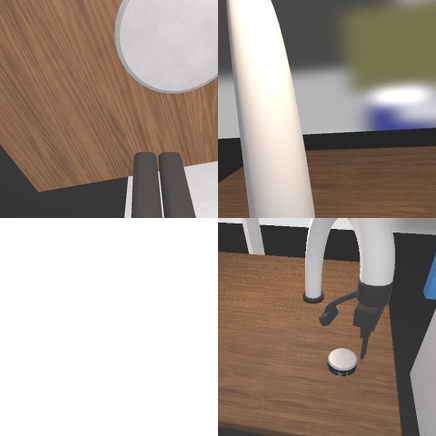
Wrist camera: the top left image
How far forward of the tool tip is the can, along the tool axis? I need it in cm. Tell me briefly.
Roughly 4.8 cm ahead of the tips.
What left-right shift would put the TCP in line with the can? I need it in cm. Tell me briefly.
Estimate: 1.4 cm to the right.
